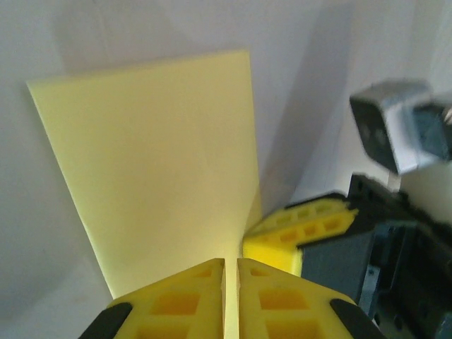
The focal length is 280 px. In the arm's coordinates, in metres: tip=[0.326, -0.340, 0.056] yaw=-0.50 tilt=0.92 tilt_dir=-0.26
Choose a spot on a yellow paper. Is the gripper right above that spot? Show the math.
Yellow paper: pixel (152, 141)
Spot straight below the gripper: (160, 239)
Error right in the picture ≈ -0.001 m
Error up in the picture ≈ 0.042 m
Picture right, in the arm's axes = (cos(yaw), sin(yaw)) = (cos(-0.50), sin(-0.50)) = (0.878, -0.479)
Picture up, in the arm's axes = (-sin(yaw), cos(yaw)) = (0.479, 0.878)
Move = error right × picture right + error up × picture up = -0.001 × (0.878, -0.479) + 0.042 × (0.479, 0.878) = (0.019, 0.037) m
Target = tip + move = (0.326, -0.340) + (0.019, 0.037) = (0.345, -0.303) m
Distance to move = √(0.019² + 0.037²) = 0.042 m
Lined up (within 0.02 m)? 0.042 ≥ 0.02, so no
